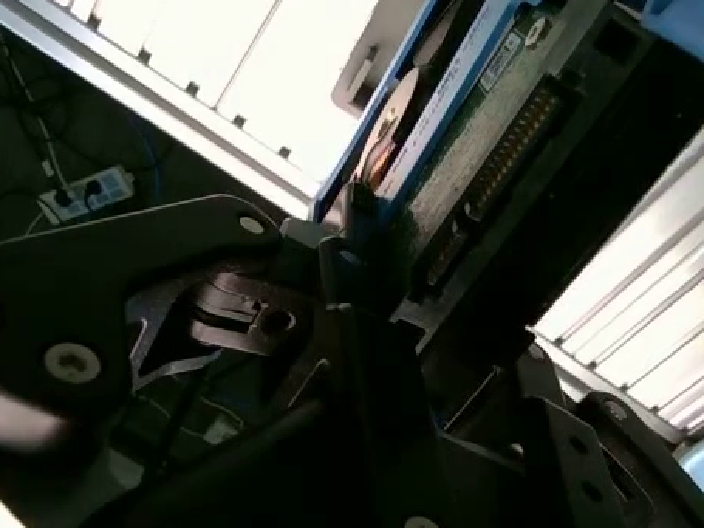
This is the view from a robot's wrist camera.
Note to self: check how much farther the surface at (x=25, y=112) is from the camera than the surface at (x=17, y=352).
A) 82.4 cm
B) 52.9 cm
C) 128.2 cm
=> C
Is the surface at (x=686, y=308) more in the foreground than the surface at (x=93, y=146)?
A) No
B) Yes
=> B
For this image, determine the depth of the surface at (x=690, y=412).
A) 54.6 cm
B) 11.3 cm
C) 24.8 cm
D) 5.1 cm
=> A
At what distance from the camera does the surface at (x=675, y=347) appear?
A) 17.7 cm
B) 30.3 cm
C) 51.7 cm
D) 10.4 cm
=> C
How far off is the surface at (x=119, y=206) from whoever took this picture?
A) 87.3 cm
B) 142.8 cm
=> B
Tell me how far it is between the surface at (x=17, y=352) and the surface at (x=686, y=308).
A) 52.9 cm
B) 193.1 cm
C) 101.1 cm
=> A
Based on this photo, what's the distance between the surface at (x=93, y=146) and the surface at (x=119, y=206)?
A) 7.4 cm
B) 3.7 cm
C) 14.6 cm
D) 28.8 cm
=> C
